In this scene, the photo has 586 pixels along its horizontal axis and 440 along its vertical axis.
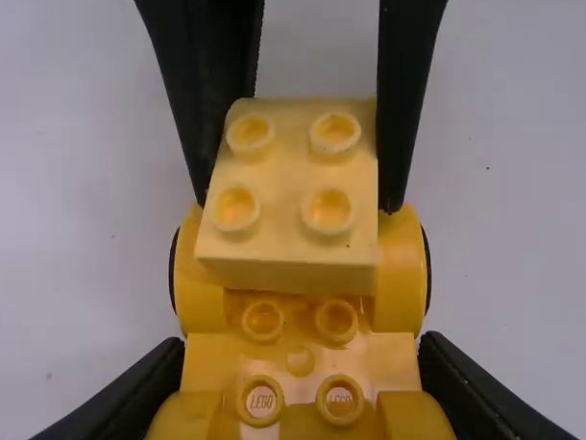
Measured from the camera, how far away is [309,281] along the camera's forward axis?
75mm

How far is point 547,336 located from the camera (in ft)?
0.334

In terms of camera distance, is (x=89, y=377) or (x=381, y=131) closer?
(x=381, y=131)

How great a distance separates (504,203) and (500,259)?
0.069ft

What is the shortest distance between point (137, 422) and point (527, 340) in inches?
3.91

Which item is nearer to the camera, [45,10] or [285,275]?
[285,275]

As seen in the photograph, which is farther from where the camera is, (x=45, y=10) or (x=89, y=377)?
(x=45, y=10)

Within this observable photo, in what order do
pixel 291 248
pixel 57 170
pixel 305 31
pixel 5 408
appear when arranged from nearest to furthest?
pixel 291 248
pixel 5 408
pixel 57 170
pixel 305 31

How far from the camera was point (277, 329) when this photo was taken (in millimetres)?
80

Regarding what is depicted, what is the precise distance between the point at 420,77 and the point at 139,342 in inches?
3.83

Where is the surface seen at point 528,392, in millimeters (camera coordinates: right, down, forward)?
(62, 45, 96)

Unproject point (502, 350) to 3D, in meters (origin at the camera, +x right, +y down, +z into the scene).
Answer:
(0.058, 0.036, 0.101)

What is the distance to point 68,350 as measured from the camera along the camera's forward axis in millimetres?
105

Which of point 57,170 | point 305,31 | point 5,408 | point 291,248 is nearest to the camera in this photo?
point 291,248

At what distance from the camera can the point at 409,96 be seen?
0.067m

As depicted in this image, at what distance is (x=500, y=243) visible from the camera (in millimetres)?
116

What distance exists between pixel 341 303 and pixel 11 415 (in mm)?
91

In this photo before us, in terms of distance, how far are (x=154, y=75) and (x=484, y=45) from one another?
14.1cm

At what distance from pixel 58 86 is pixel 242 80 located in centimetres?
10.4

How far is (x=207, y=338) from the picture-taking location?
0.273ft

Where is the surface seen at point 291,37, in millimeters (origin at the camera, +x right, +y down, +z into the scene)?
(-1, -80, 165)

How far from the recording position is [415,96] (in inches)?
2.64

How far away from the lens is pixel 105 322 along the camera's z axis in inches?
4.28
